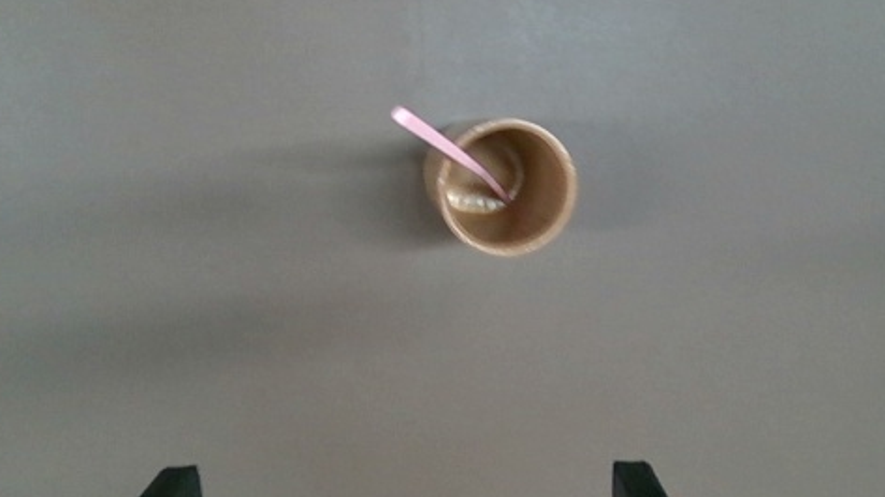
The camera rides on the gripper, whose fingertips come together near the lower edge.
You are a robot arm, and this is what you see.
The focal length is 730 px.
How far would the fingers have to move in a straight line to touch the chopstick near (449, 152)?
approximately 25.4 centimeters

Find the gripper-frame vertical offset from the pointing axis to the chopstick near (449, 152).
up by 6.7 centimeters

